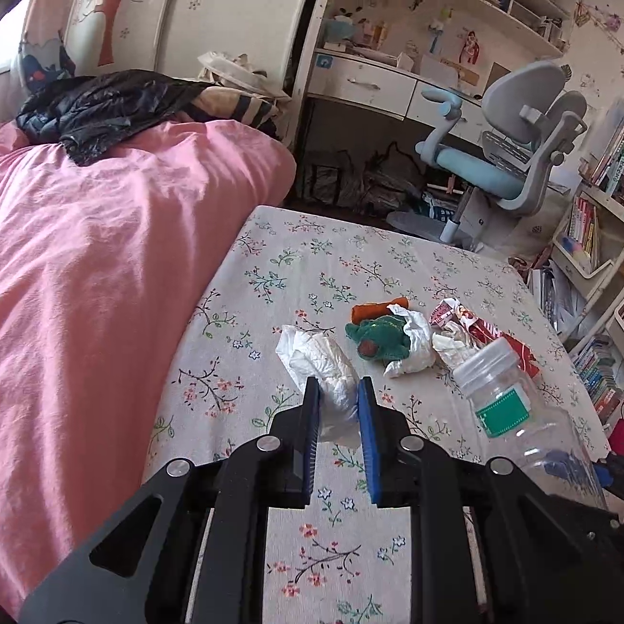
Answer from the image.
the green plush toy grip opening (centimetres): 5
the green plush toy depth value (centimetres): 25
